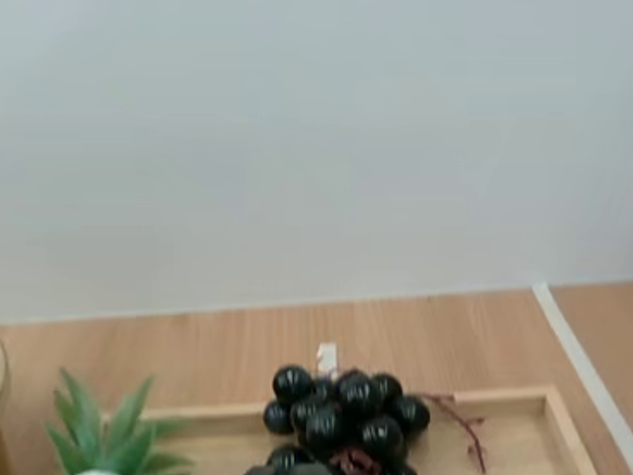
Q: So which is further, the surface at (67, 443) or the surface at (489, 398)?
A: surface at (489, 398)
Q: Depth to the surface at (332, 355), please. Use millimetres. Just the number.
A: 449
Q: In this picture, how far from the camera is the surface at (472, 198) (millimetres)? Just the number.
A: 479
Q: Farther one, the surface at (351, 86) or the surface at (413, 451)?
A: surface at (351, 86)
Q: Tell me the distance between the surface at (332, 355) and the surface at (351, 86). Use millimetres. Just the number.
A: 177
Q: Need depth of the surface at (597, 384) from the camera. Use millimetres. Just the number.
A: 393
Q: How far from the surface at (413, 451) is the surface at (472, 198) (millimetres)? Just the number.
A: 205
